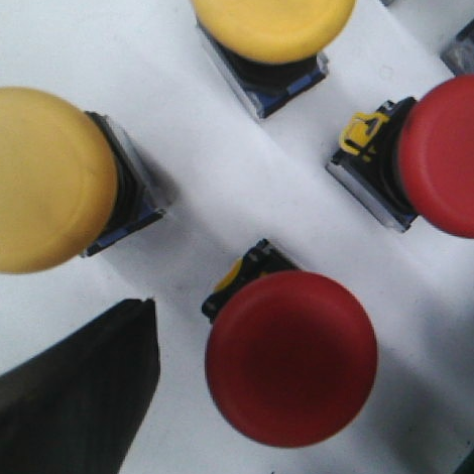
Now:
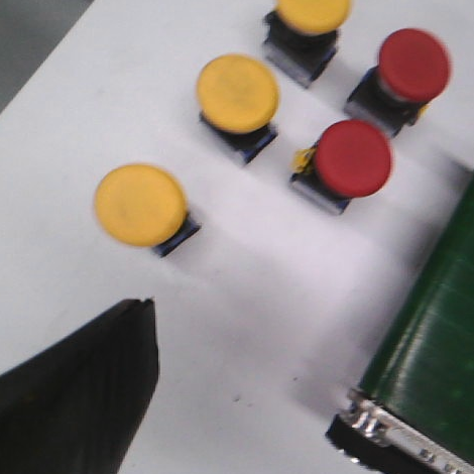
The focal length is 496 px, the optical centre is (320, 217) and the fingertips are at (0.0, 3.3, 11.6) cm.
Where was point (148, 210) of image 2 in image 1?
[27, 206]
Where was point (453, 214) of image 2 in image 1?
out of view
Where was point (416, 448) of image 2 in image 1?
out of view
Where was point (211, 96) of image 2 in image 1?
out of view
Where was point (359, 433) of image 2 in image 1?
out of view
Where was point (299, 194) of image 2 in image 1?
[337, 184]
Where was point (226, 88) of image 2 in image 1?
out of view
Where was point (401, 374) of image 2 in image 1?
out of view
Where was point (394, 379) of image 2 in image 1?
out of view
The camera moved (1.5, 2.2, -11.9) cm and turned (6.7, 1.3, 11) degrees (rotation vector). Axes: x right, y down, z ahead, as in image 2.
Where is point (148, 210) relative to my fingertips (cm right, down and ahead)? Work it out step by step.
Same point in image 1: (27, 206)
Lens distortion: small
Corrected for the turn = (27, 206) rotated by (-6.7, -1.3, -11) degrees = (17, 323)
Shift in x = 17 - 148 = -131 px
Pixels from centre = 17 - 320 = -303 px
Depth = (focal length * move right - pixels from centre * move ahead) / shift = (496 * 1.5 - (-303) * (-11.9)) / (-131) = (744 - 3605.7) / (-131) = -2861.7 / (-131) = 21.8 cm
Right of the camera = (x - centre x) * depth / focal length = (148 - 320) * 21.8 / 496 = -7.6 cm
Down from the camera = (y - centre y) * depth / focal length = (210 - 217) * 21.8 / 496 = -0.3 cm
From the fingertips = (right, down, depth) - fingertips = (-7.6, -0.3, 21.8) - (0.0, 3.3, 11.6) = (-7.6, -3.6, 10.2) cm
If I closed now, would that point be between the fingertips? no
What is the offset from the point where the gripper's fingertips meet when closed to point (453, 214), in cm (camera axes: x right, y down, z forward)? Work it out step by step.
Same point in image 1: out of view, so can't triangulate
Estimated depth: about 25.6 cm
Right of the camera = (x - centre x) * depth / focal length = (453 - 320) * 25.6 / 496 = 6.9 cm
Down from the camera = (y - centre y) * depth / focal length = (214 - 217) * 25.6 / 496 = -0.2 cm
From the fingertips = (right, down, depth) - fingertips = (6.9, -0.2, 25.6) - (0.0, 3.3, 11.6) = (6.9, -3.5, 14.0) cm
If I closed now, would that point be between the fingertips? no
